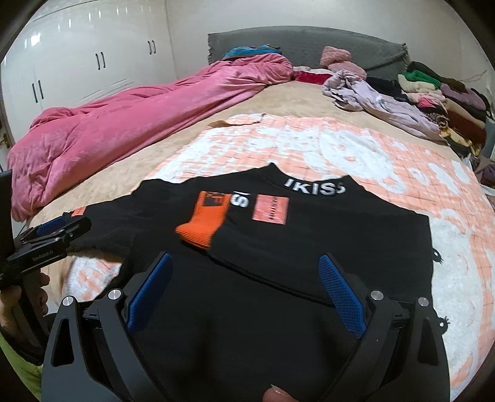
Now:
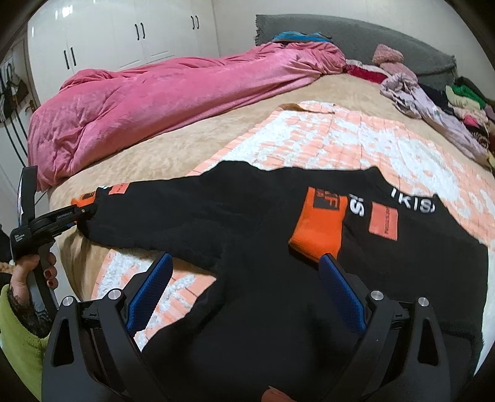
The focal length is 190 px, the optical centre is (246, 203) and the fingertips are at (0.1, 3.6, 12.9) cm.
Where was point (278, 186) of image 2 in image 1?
[182, 193]
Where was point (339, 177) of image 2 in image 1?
[232, 179]
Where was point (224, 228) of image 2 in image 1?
[136, 228]
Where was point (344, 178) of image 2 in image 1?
[237, 178]
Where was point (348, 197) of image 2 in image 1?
[232, 193]
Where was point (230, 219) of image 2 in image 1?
[142, 222]
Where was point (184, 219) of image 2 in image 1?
[116, 226]
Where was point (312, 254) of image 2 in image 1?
[195, 241]
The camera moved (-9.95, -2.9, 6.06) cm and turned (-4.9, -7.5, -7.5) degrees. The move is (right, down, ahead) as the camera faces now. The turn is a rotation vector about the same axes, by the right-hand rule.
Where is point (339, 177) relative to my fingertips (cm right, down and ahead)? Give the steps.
Match in image 1: (232, 179)
Lens distortion: too large to triangulate
Depth ~ 22.8 cm
Right of the camera ~ 12.3 cm
Down from the camera ~ -3.4 cm
Offset = (right, down, depth) - fingertips = (12.3, -3.4, 22.8) - (0.1, 3.6, 12.9) = (12.2, -7.0, 9.9) cm
If I closed now, would that point be between the fingertips? no
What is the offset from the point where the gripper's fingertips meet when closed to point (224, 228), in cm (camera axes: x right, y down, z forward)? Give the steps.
Match in image 1: (136, 228)
Lens distortion: too large to triangulate
Depth ~ 18.7 cm
Right of the camera = (x - centre x) * depth / focal length = (224 - 246) * 18.7 / 190 = -2.2 cm
Down from the camera = (y - centre y) * depth / focal length = (228 - 203) * 18.7 / 190 = 2.5 cm
Offset = (right, down, depth) - fingertips = (-2.2, 2.5, 18.7) - (0.1, 3.6, 12.9) = (-2.3, -1.1, 5.8) cm
If I closed now, would that point be between the fingertips? no
